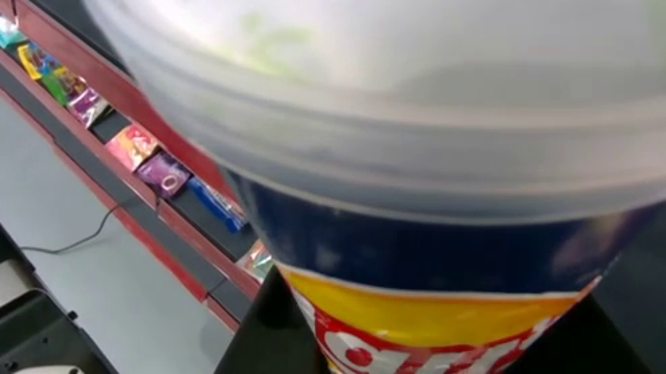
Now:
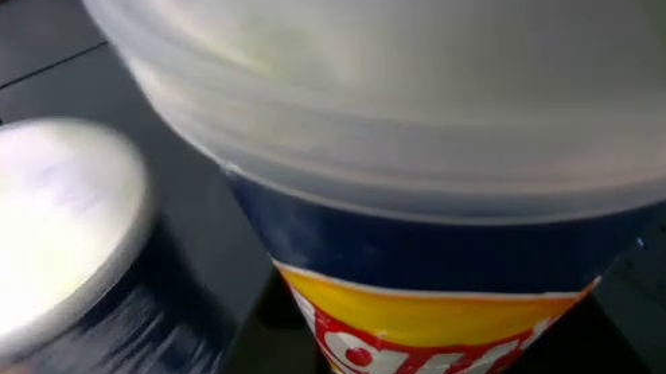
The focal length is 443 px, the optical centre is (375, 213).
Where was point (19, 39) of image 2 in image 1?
out of view
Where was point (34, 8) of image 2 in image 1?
out of view
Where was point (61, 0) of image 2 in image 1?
out of view
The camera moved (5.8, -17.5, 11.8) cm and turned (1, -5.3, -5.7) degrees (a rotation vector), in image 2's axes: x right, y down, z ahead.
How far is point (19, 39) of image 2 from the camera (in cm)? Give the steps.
In image 1: out of view, so can't triangulate
Estimated depth ≈ 51.4 cm
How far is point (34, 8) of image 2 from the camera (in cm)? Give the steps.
In image 1: out of view, so can't triangulate
Estimated depth ≈ 55.6 cm
